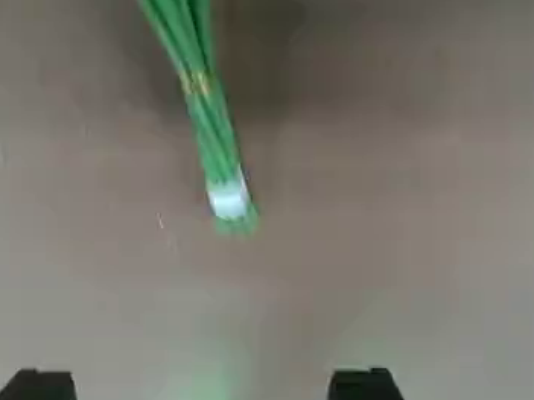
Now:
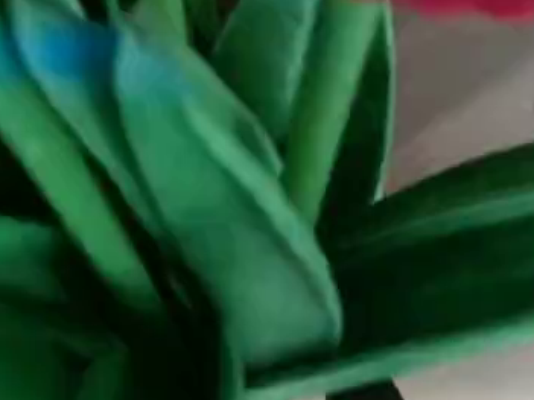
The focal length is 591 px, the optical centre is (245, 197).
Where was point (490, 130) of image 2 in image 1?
out of view
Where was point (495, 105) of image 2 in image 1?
out of view
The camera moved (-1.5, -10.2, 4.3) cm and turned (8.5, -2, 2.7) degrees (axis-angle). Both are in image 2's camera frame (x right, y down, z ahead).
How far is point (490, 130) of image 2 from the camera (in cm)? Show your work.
Match in image 1: out of view, so can't triangulate
Depth ≈ 12.0 cm
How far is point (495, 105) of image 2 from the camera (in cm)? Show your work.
Match in image 1: out of view, so can't triangulate
Depth ≈ 11.6 cm
